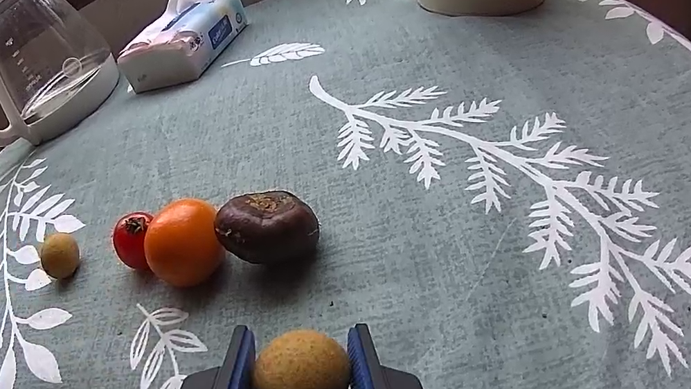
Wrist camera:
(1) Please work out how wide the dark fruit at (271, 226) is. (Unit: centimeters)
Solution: 4.2 cm.
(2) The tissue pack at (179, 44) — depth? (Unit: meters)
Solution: 0.360 m.
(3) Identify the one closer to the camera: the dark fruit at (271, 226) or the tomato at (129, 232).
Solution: The dark fruit.
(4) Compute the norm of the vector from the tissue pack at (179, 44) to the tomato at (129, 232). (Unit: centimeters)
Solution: 23.5 cm.
